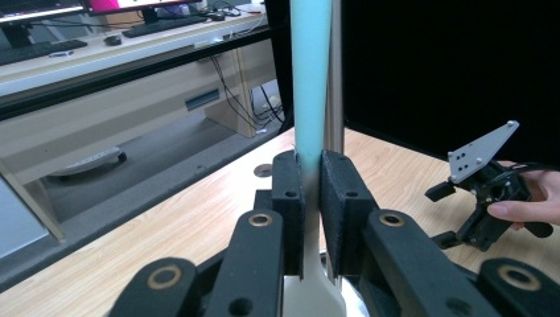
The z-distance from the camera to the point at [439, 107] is 97.6cm.
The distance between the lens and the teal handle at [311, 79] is 8.5cm.
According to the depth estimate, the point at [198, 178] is 167.8cm from the camera.
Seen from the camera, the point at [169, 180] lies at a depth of 166.9cm.
